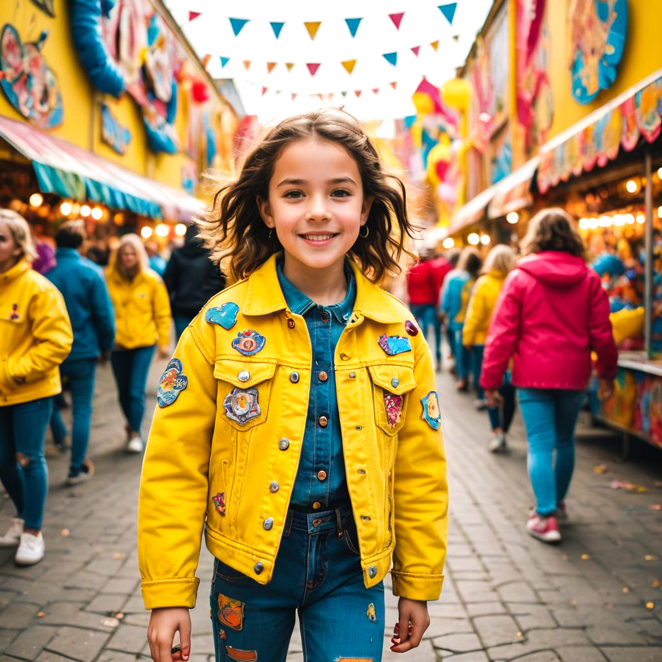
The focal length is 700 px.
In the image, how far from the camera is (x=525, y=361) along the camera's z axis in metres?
4.35

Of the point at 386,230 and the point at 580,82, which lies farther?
the point at 580,82

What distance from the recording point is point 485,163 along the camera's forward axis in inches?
683

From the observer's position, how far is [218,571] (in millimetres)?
1753

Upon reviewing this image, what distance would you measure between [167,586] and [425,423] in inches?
29.9

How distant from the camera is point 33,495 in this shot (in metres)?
3.97

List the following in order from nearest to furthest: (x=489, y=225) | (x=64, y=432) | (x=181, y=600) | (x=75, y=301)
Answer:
(x=181, y=600) < (x=75, y=301) < (x=64, y=432) < (x=489, y=225)

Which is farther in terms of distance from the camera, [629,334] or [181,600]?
[629,334]

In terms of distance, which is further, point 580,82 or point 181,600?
point 580,82

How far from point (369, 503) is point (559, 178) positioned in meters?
7.04

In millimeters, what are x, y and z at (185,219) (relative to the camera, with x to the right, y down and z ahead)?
(-3014, -2306, 14375)

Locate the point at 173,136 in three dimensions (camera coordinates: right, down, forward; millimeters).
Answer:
(-3849, -4750, 17000)

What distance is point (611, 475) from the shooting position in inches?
225

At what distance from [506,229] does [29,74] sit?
31.2 feet

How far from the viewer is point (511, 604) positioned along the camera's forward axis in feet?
11.3

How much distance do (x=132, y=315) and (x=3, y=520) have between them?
2173mm

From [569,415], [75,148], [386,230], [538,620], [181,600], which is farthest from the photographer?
[75,148]

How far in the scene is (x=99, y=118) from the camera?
478 inches

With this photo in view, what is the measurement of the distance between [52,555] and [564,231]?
367cm

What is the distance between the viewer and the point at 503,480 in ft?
18.4

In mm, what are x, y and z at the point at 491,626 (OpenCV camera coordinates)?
(748, 1375, 3238)

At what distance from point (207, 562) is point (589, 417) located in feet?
17.3

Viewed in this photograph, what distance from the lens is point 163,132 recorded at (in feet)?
52.5
